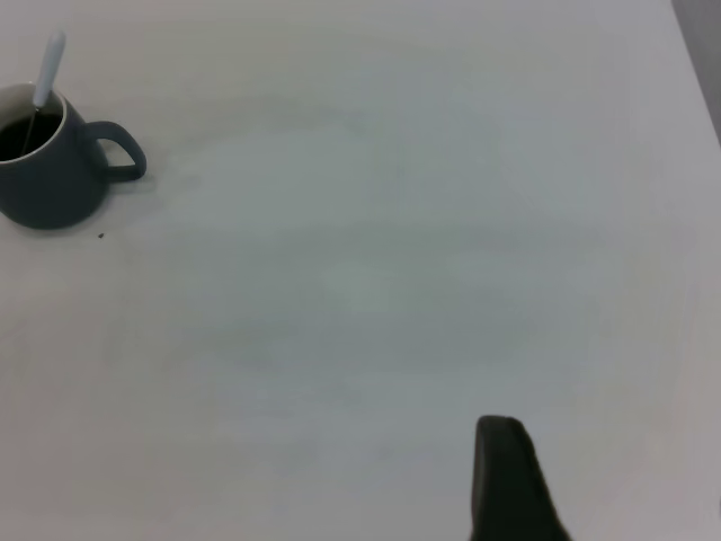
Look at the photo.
Out of the surface at (157, 443) and the surface at (470, 46), the one further from the camera is the surface at (470, 46).
Between the surface at (388, 121) and the surface at (73, 481), the one that lies farther from the camera is the surface at (388, 121).
Of the surface at (322, 193) and the surface at (59, 524), the more distant from the viewpoint is the surface at (322, 193).
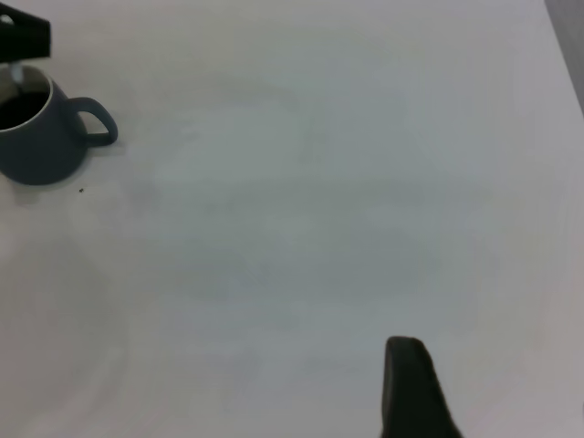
Out of the surface at (578, 138) and the surface at (36, 354), the one further from the camera is the surface at (578, 138).
Between the surface at (495, 171) and the surface at (118, 408), the one that lies farther from the camera is the surface at (495, 171).
Of the surface at (422, 171) and the surface at (73, 316), the more distant from the viewpoint is the surface at (422, 171).
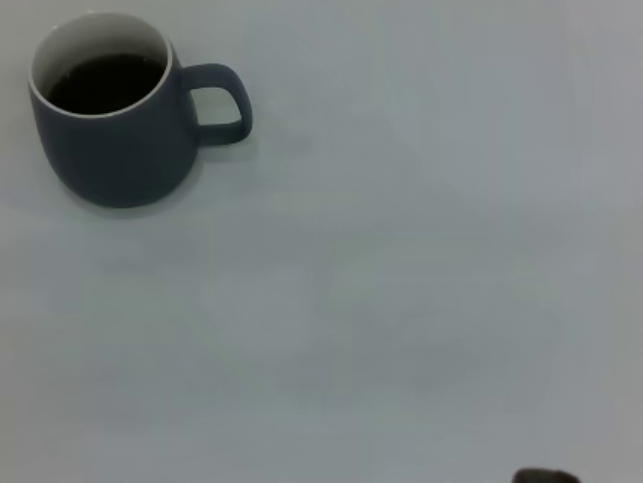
Out of the surface at (489, 412) and the surface at (618, 203), the one further from the camera is the surface at (618, 203).
Between the surface at (20, 127) and the surface at (518, 399), the one that lies farther from the camera is the surface at (20, 127).
Of the surface at (273, 337) and the surface at (521, 112), the more distant from the viewpoint is the surface at (521, 112).
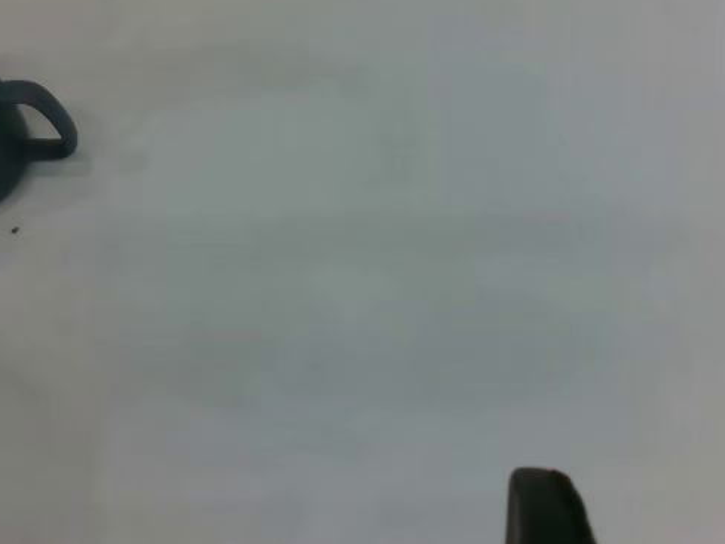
Out of the surface at (715, 320) and the surface at (159, 75), the one further from the camera is the surface at (159, 75).
Of the surface at (648, 500) and the surface at (272, 91), the more distant from the viewpoint is the surface at (272, 91).
